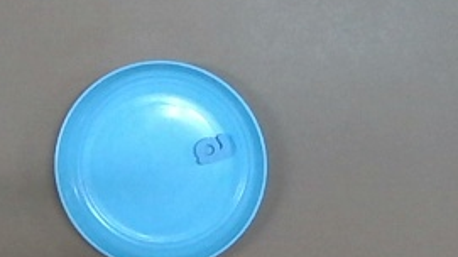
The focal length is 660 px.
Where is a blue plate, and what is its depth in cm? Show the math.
Position in the image: (139, 183)
Edges: (54, 166), (267, 166)
Apparent span = 267 − 54 = 213 px
Real span ≈ 19.9 cm
Depth = focal length × real span ÷ apparent span = 660 × 19.9 ÷ 213 = 61.7 cm
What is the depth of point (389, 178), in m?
0.629
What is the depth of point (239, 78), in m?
0.621
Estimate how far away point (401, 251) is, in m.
0.637
